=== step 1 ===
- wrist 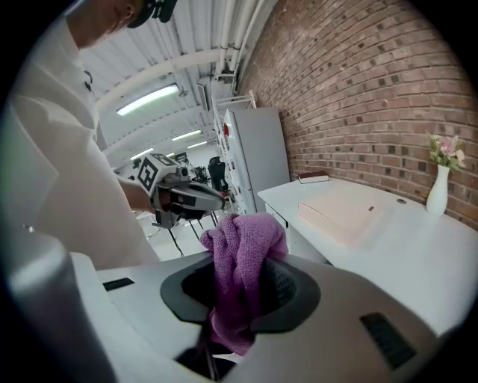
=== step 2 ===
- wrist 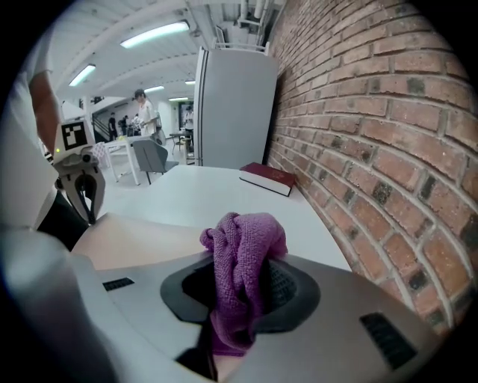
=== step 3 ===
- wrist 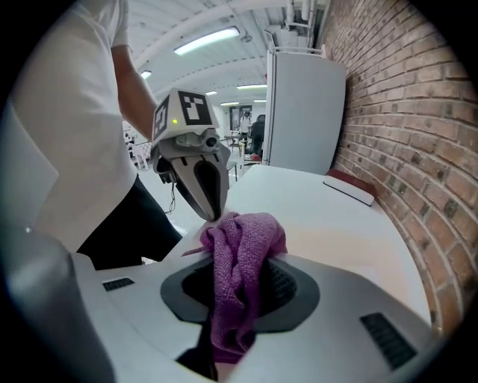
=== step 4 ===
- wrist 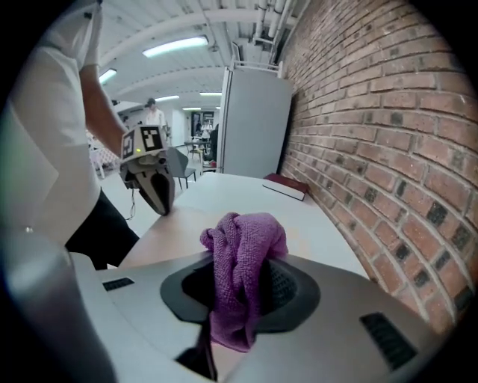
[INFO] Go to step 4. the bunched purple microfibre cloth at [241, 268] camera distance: 0.2 ft
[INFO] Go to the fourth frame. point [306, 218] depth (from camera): 1.3 ft
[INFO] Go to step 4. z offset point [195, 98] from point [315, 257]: 11.1 ft
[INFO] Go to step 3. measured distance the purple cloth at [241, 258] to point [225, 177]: 0.5 ft
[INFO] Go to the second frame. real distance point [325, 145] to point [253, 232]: 1.4 ft
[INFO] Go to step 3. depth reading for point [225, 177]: 0.6 ft
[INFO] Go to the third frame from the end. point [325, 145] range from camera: 1.0 ft
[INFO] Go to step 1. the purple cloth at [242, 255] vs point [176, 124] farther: point [176, 124]
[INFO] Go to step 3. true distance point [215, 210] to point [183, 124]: 0.4 ft
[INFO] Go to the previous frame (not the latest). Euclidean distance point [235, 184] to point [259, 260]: 1.1 ft
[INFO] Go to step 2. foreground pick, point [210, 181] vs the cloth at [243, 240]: the cloth at [243, 240]
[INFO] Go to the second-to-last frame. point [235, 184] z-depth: 1.3 ft
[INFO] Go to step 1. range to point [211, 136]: 14.2 ft
